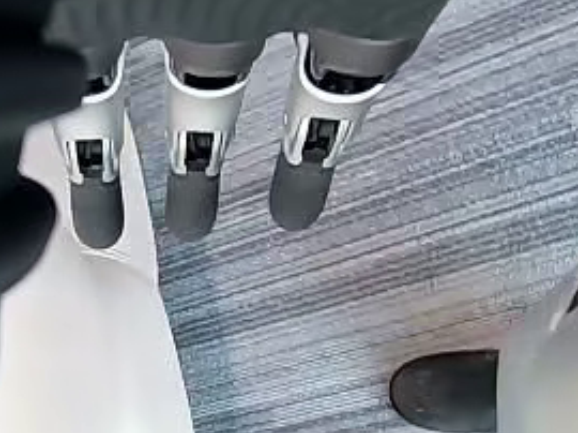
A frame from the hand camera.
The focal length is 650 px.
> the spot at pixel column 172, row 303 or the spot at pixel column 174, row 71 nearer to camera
the spot at pixel column 174, row 71
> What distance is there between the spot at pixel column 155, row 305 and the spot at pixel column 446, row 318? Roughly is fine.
256 mm
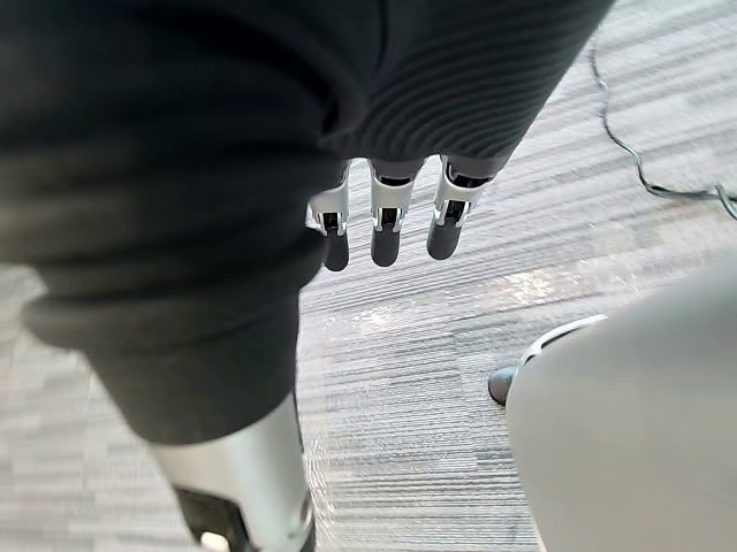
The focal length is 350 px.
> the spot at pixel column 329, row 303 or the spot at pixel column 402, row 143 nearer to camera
the spot at pixel column 402, row 143
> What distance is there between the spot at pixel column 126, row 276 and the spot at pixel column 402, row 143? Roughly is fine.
65 mm
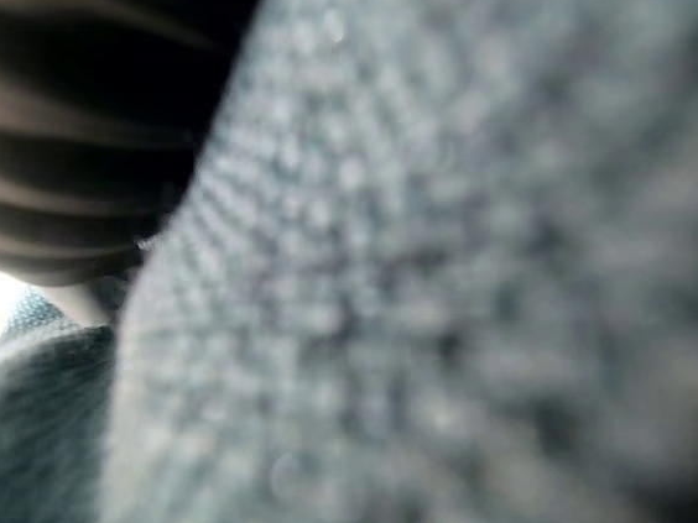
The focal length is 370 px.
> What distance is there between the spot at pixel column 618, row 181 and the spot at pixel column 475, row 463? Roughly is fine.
34 mm
